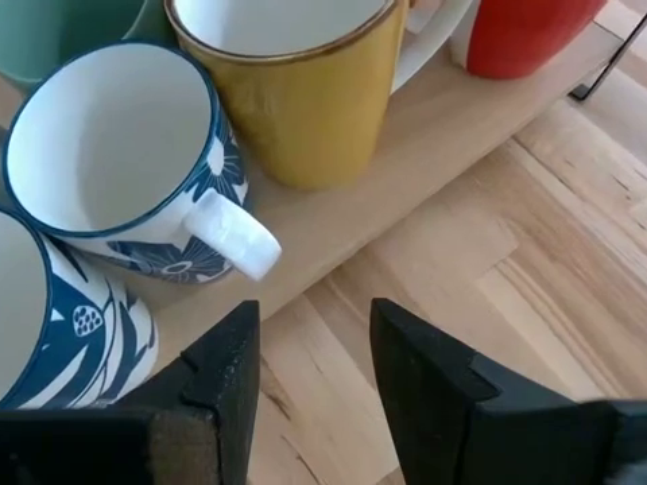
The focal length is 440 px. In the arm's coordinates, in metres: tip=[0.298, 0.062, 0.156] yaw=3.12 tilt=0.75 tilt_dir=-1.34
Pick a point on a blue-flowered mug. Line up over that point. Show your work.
Blue-flowered mug: pixel (101, 125)
Spot straight below the gripper: (355, 371)
Error right in the picture ≈ -0.092 m
Error up in the picture ≈ 0.089 m
Picture right, in the arm's axes = (cos(yaw), sin(yaw)) = (cos(3.12), sin(3.12)) = (-1.000, 0.022)
Picture up, in the arm's axes = (-sin(yaw), cos(yaw)) = (-0.022, -1.000)
Move = error right × picture right + error up × picture up = -0.092 × (-1.000, 0.022) + 0.089 × (-0.022, -1.000) = (0.090, -0.091) m
Target = tip + move = (0.298, 0.062) + (0.090, -0.091) = (0.388, -0.029) m
Length of the move = √(0.090² + (-0.091)²) = 0.128 m
Lined up before moving (within 0.02 m)? 0.128 ≥ 0.02, so no
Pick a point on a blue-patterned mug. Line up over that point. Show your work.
Blue-patterned mug: pixel (20, 321)
Spot straight below the gripper: (355, 371)
Error right in the picture ≈ -0.103 m
Error up in the picture ≈ 0.006 m
Picture right, in the arm's axes = (cos(yaw), sin(yaw)) = (cos(3.12), sin(3.12)) = (-1.000, 0.022)
Picture up, in the arm's axes = (-sin(yaw), cos(yaw)) = (-0.022, -1.000)
Move = error right × picture right + error up × picture up = -0.103 × (-1.000, 0.022) + 0.006 × (-0.022, -1.000) = (0.103, -0.008) m
Target = tip + move = (0.298, 0.062) + (0.103, -0.008) = (0.401, 0.054) m
Length of the move = √(0.103² + (-0.008)²) = 0.103 m
Lined up before moving (within 0.02 m)? 0.103 ≥ 0.02, so no
